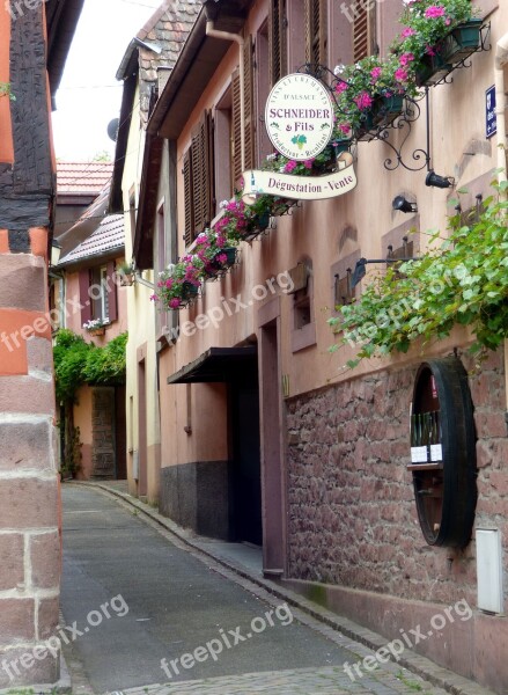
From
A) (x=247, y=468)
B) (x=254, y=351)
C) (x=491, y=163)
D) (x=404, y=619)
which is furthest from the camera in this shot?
(x=247, y=468)

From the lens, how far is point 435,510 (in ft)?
26.9

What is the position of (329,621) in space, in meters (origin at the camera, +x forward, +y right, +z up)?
(10.27, 0.60, -2.18)

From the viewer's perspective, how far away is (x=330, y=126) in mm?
9250

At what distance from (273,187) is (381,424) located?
1909mm

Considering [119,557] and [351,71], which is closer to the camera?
[351,71]

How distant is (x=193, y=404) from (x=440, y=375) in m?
10.1

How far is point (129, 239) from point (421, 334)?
695 inches

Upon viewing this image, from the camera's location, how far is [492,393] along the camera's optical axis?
7383mm

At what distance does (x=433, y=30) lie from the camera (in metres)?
7.59

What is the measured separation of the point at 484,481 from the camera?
7.54 m

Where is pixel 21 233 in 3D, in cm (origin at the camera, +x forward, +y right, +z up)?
(794, -144, 70)

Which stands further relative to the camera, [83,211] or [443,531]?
[83,211]

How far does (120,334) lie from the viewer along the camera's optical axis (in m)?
28.0

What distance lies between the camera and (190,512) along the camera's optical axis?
1783 centimetres

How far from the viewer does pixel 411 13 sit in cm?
778

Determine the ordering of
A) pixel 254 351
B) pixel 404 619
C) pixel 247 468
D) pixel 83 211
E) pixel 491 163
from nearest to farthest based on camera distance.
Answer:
pixel 491 163, pixel 404 619, pixel 254 351, pixel 247 468, pixel 83 211

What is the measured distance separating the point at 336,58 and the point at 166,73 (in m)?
10.7

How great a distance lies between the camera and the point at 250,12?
46.2ft

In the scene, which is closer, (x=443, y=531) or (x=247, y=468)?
(x=443, y=531)

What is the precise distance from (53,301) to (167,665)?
80.0ft

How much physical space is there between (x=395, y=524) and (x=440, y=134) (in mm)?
2796

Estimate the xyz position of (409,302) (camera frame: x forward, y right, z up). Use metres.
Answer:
(7.75, 0.93, 0.27)
